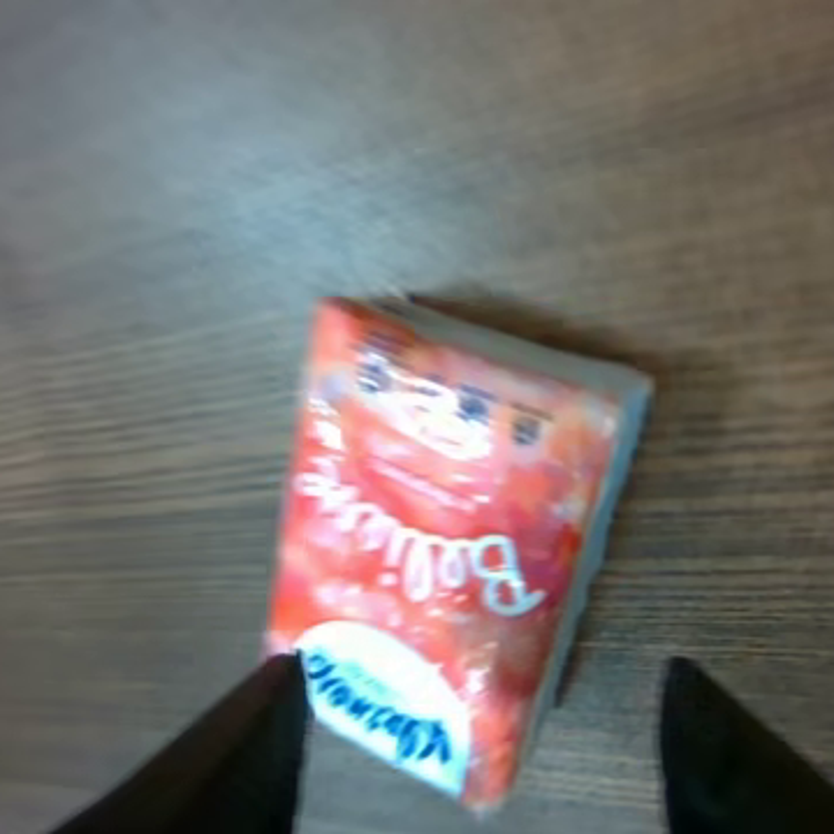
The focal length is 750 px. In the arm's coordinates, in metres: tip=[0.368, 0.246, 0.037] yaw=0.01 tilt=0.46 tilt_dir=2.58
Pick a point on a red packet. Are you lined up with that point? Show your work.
Red packet: pixel (466, 427)
Going straight down, the gripper lands at: (529, 627)
Gap right in the picture ~ -0.010 m
Gap up in the picture ~ 0.030 m
Picture right, in the arm's axes = (cos(yaw), sin(yaw)) = (cos(0.01), sin(0.01)) = (1.000, 0.010)
Picture up, in the arm's axes = (-sin(yaw), cos(yaw)) = (-0.010, 1.000)
Move = gap right * picture right + gap up * picture up = -0.010 * (1.000, 0.010) + 0.030 * (-0.010, 1.000) = (-0.010, 0.030) m
Target = tip + move = (0.368, 0.246) + (-0.010, 0.030) = (0.358, 0.276) m
Distance to move = sqrt((-0.010)**2 + 0.030**2) = 0.032 m
Lined up (within 0.02 m)? 0.032 >= 0.02, so no
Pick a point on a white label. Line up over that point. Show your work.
White label: pixel (383, 698)
Going straight down, the gripper lands at: (529, 627)
Gap right in the picture ~ -0.024 m
Gap up in the picture ~ -0.017 m
Picture right, in the arm's axes = (cos(yaw), sin(yaw)) = (cos(0.01), sin(0.01)) = (1.000, 0.010)
Picture up, in the arm's axes = (-sin(yaw), cos(yaw)) = (-0.010, 1.000)
Move = gap right * picture right + gap up * picture up = -0.024 * (1.000, 0.010) + (-0.017) * (-0.010, 1.000) = (-0.024, -0.017) m
Target = tip + move = (0.368, 0.246) + (-0.024, -0.017) = (0.344, 0.229) m
Distance to move = sqrt((-0.024)**2 + (-0.017)**2) = 0.029 m
Lined up to begin with (within 0.02 m)? 0.029 >= 0.02, so no
